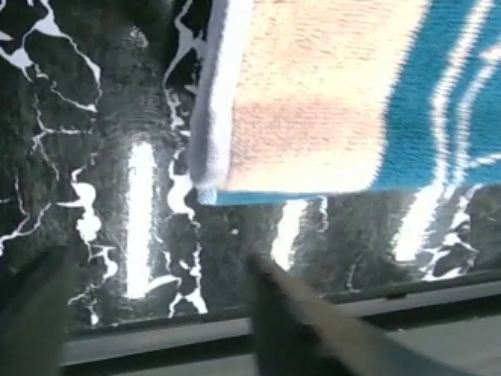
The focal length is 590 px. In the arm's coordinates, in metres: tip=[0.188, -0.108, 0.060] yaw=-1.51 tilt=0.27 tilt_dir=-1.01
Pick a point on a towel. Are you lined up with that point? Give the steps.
Towel: at (430, 8)
Where the gripper would land: (123, 141)
Error right in the picture ≈ 0.075 m
Error up in the picture ≈ 0.050 m
Picture right, in the arm's axes = (cos(yaw), sin(yaw)) = (cos(-1.51), sin(-1.51)) = (0.061, -0.998)
Picture up, in the arm's axes = (-sin(yaw), cos(yaw)) = (0.998, 0.061)
Move = error right × picture right + error up × picture up = 0.075 × (0.061, -0.998) + 0.050 × (0.998, 0.061) = (0.054, -0.072) m
New position = tip + move = (0.188, -0.108) + (0.054, -0.072) = (0.242, -0.180) m
Distance to move = √(0.054² + (-0.072)²) = 0.090 m
Lined up (within 0.02 m)? 0.090 ≥ 0.02, so no
